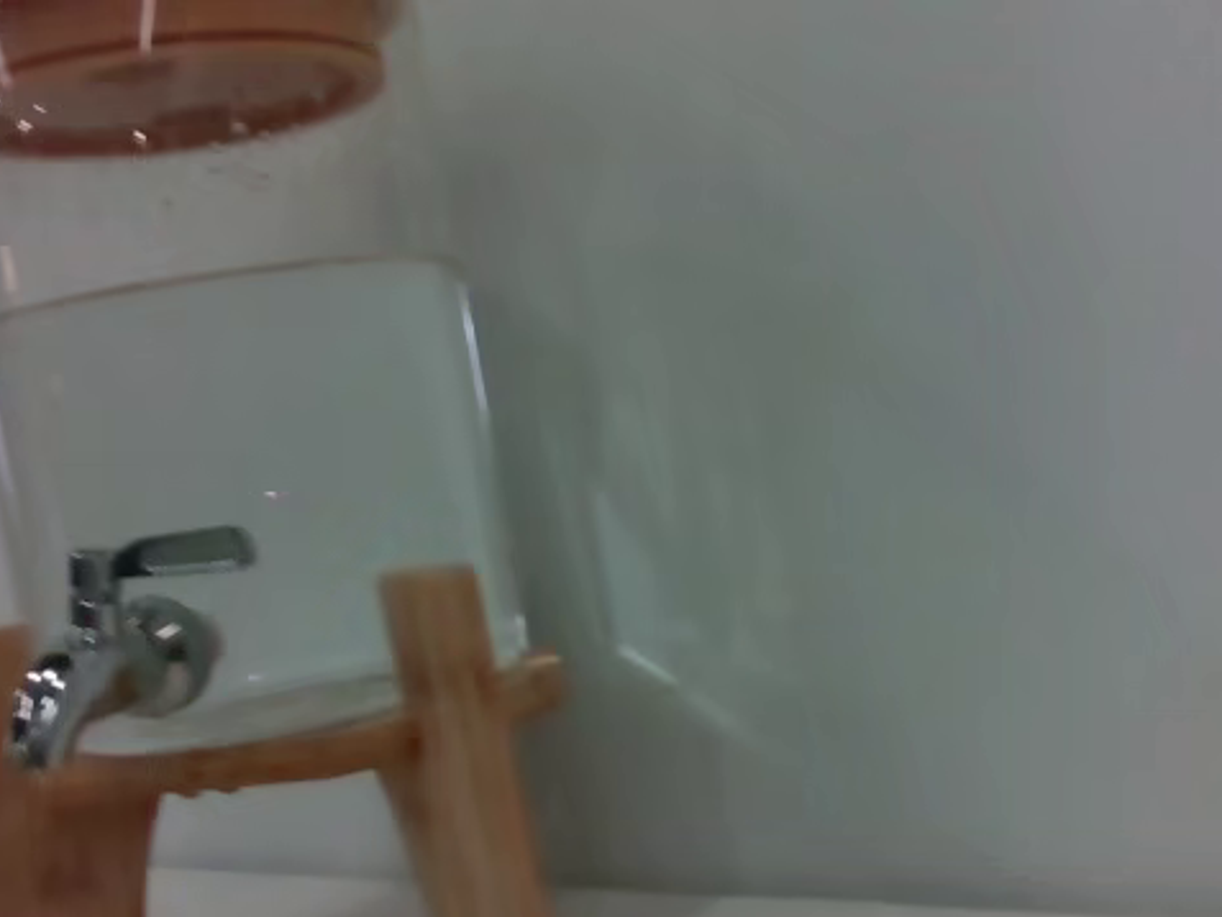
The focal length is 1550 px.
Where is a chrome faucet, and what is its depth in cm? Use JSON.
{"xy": [139, 654], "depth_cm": 41.5}
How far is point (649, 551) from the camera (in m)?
0.555
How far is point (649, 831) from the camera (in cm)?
58.2
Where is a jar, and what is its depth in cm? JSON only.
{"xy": [219, 331], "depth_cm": 43.6}
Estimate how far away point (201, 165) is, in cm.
43.2
